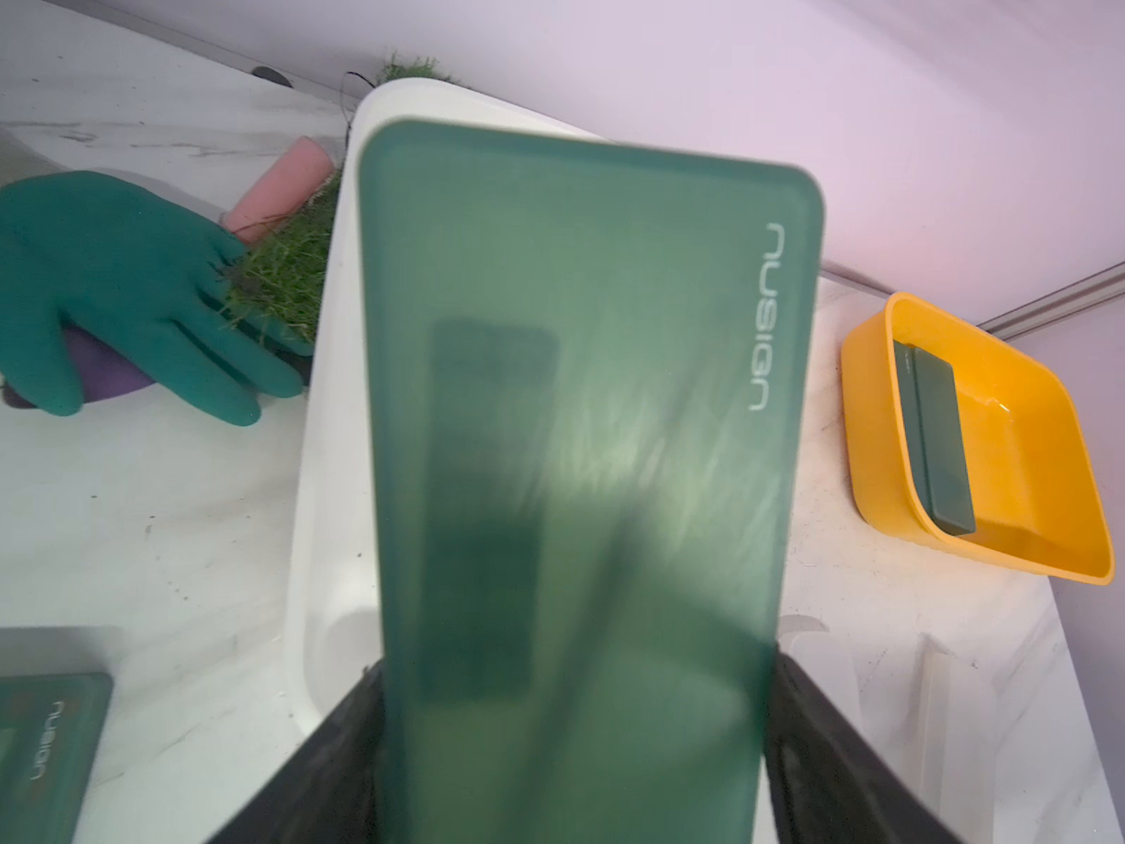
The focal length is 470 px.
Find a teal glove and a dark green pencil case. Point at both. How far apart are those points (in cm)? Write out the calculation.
Teal glove: pixel (103, 293), depth ~ 25.3 cm
Dark green pencil case: pixel (579, 439), depth ~ 7.2 cm
Gap in the image plane ~ 26.6 cm
Depth gap = 25.3 - 7.2 = 18.1 cm
Distance = sqrt(gap in the image plane**2 + depth gap**2) = sqrt(26.6**2 + 18.1**2) = 32.2 cm
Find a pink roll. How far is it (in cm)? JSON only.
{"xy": [280, 181], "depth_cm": 30.5}
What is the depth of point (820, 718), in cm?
7.5
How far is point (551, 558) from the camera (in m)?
0.074
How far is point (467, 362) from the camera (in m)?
0.068
